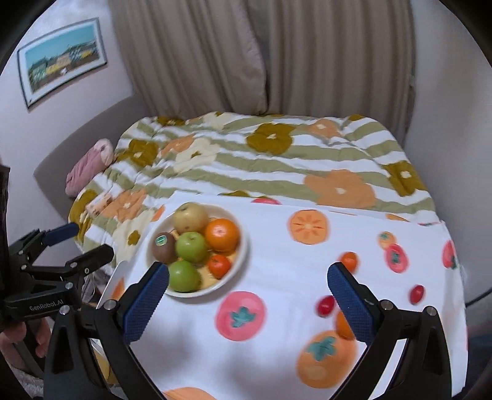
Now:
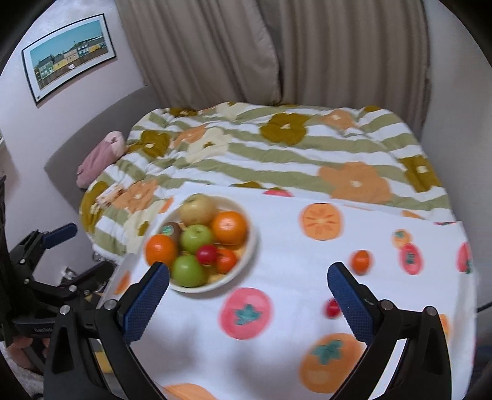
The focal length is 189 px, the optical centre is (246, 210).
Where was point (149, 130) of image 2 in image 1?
[138, 139]
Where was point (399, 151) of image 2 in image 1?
[383, 157]
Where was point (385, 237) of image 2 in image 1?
[370, 239]
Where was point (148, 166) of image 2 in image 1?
[137, 176]
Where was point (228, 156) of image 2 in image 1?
[215, 165]
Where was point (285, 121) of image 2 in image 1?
[271, 131]
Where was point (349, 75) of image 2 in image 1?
[335, 85]
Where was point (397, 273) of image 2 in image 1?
[384, 271]
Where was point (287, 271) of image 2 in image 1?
[278, 274]
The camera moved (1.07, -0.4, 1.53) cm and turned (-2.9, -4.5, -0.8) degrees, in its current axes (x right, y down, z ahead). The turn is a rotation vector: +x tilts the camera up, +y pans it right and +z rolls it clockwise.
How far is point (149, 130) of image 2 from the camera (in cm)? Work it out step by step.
In image 1: (138, 139)
Lens distortion: too large to triangulate
Estimated depth ≈ 105.0 cm
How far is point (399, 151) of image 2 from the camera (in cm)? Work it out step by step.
In image 1: (383, 157)
Lens distortion: too large to triangulate
Estimated depth ≈ 64.6 cm
